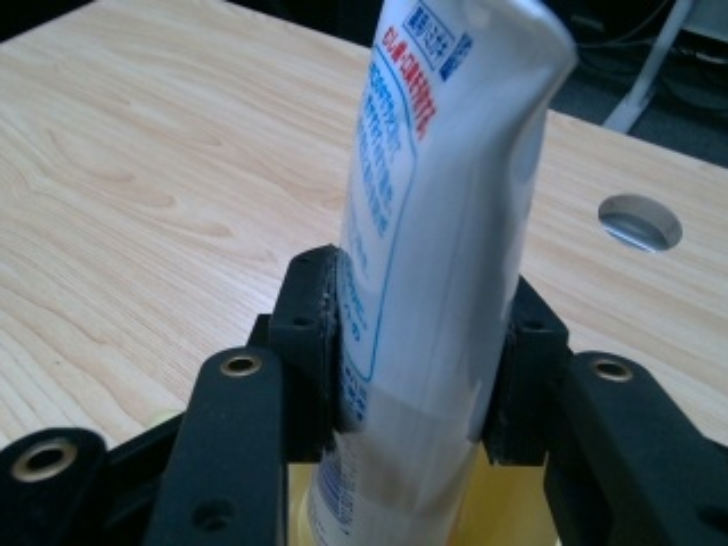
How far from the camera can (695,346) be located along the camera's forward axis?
257mm

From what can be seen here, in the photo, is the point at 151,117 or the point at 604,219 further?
the point at 151,117

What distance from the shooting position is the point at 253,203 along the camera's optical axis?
12.66 inches

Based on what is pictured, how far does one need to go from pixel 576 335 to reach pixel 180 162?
0.279 metres

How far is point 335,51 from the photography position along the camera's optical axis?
44.3 centimetres

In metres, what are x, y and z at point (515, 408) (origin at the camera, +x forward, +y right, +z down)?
(0.081, 0.025, 0.022)

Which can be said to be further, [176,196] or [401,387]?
[176,196]

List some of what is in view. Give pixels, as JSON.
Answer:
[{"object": "white tube", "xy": [444, 205]}]

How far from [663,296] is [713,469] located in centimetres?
25.6

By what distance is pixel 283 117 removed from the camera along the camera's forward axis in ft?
1.249

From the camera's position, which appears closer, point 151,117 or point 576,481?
point 576,481

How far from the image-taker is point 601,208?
12.85 inches

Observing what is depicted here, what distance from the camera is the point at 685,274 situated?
28.8 cm

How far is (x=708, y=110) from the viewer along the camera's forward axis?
1.527 meters

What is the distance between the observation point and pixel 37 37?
18.12 inches

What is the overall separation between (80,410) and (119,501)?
0.671 feet

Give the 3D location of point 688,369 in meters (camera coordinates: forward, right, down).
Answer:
(0.249, 0.163, 0.049)
